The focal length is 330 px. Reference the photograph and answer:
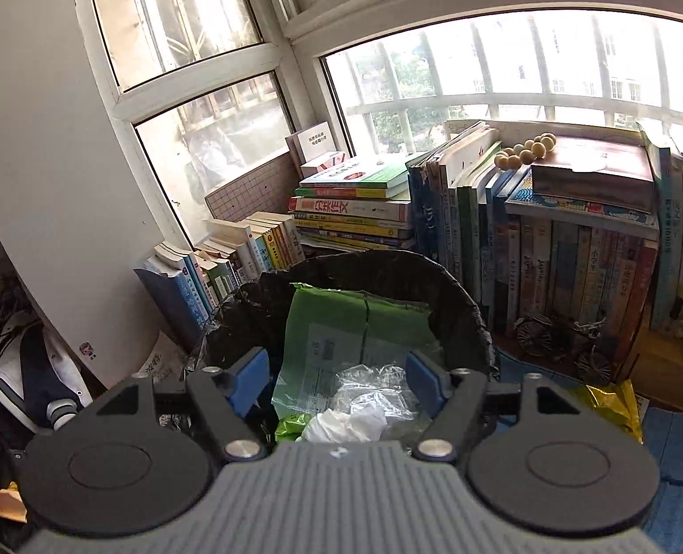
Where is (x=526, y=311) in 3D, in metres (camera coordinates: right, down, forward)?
(0.273, 0.052, 0.432)

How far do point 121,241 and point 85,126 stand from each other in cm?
23.8

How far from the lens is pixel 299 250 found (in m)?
0.620

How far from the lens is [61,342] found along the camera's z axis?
49.1 cm

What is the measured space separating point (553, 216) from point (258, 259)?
1.522 ft

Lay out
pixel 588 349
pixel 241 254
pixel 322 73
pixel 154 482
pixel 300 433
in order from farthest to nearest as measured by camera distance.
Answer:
pixel 322 73 > pixel 241 254 > pixel 588 349 > pixel 300 433 > pixel 154 482

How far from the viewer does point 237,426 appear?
64 mm

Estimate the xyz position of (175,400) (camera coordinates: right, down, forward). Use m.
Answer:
(-0.045, 0.034, 0.077)

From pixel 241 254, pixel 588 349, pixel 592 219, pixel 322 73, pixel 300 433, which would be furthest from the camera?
pixel 322 73

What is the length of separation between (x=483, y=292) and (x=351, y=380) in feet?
1.010

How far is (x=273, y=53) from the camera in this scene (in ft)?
2.131

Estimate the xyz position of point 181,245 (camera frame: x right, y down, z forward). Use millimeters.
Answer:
(-338, -66, 640)

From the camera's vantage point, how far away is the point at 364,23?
50.7 centimetres

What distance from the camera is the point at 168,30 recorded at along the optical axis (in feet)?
1.613

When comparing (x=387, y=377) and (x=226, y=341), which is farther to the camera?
(x=226, y=341)

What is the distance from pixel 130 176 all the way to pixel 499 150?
2.171 ft

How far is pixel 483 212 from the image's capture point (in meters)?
0.399

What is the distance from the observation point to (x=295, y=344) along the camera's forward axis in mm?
385

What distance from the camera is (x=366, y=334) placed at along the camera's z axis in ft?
1.155

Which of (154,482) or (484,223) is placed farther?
(484,223)

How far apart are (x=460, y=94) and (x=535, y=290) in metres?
0.427

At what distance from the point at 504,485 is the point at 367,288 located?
0.316m

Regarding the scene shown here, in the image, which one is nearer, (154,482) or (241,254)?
(154,482)
